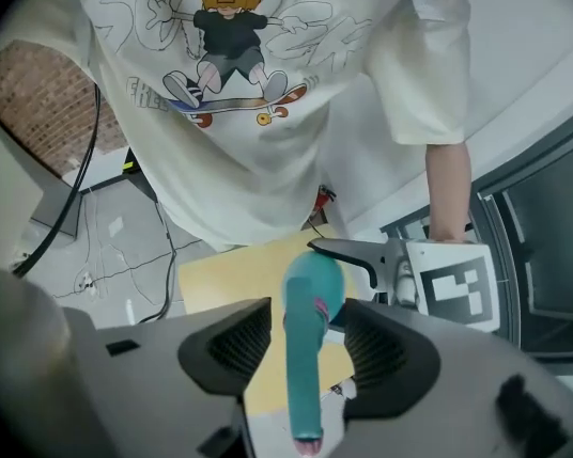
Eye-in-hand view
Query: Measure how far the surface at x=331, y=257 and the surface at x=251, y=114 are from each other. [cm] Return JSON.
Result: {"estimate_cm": 17.5}
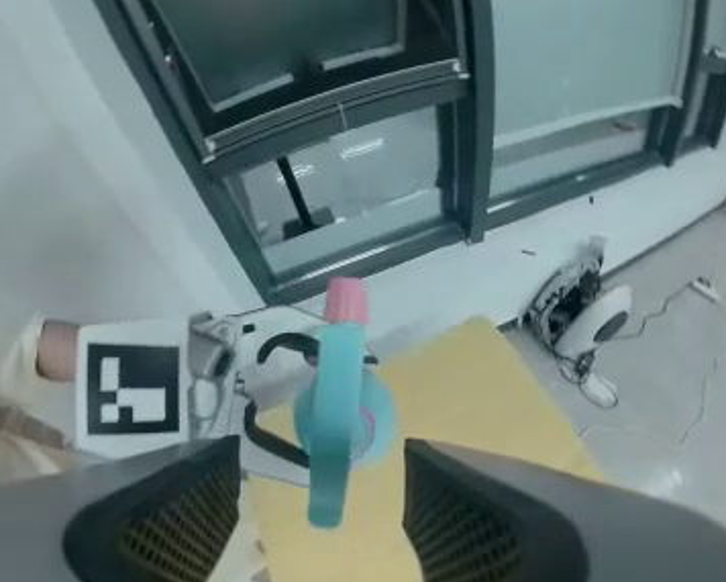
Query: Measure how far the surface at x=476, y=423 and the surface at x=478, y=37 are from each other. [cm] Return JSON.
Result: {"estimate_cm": 103.1}
